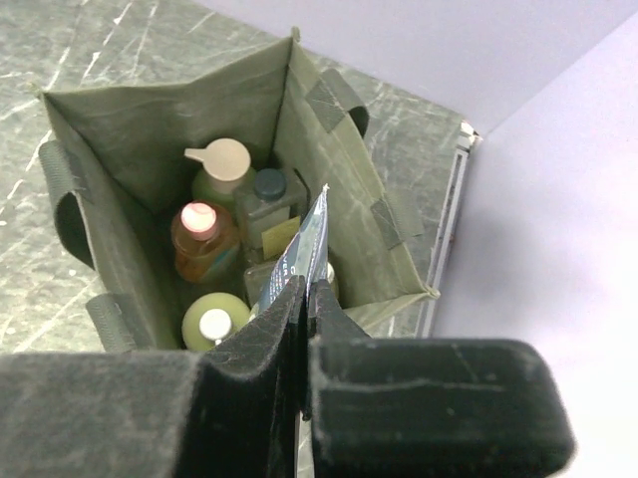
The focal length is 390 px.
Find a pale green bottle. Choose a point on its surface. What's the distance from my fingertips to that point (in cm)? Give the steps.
Where the fingertips would meet: at (318, 280), depth ≈ 14.9 cm
Pale green bottle: at (217, 314), depth ≈ 38.1 cm
Forward = object depth - fingertip depth = 38.1 - 14.9 = 23.2 cm
Right of the fingertips ≈ -10.3 cm
Down from the fingertips ≈ 5.9 cm
Total distance = √(forward² + right² + down²) = √(23.2² + (-10.3)² + 5.9²) = 26.1 cm
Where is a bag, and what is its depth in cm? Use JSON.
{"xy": [118, 173], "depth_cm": 39.8}
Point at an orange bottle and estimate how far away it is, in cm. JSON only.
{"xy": [204, 233], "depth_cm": 36.7}
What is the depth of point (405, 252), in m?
0.295
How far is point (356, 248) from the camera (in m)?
0.379
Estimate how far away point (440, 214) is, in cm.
65.5
